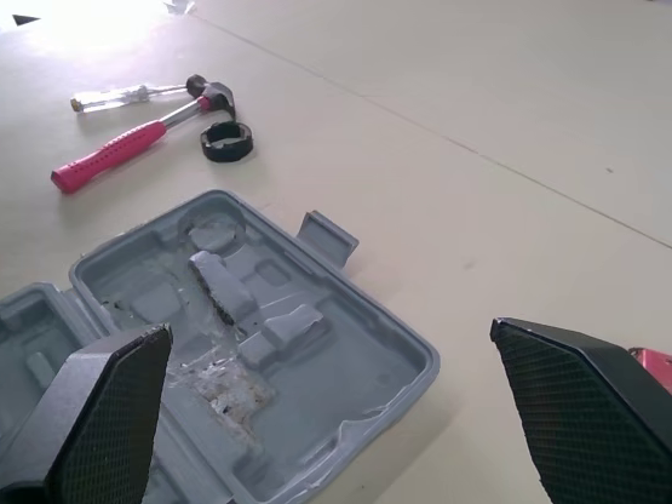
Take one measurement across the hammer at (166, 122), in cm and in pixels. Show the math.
True span ≈ 17.8 cm
Opposite edges: (50, 176), (232, 92)
Apparent span = √((232 - 50)² + (176 - 92)²) = 200 px
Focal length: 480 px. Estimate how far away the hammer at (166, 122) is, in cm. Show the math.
Depth = focal length × true span / apparent span = 480 × 17.8 / 200 = 42.7 cm
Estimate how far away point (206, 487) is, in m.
0.207
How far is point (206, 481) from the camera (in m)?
0.208
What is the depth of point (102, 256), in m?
0.303
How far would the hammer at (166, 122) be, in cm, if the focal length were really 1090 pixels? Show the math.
Depth = focal length × true span / apparent span = 1090 × 17.8 / 200 = 97.0 cm
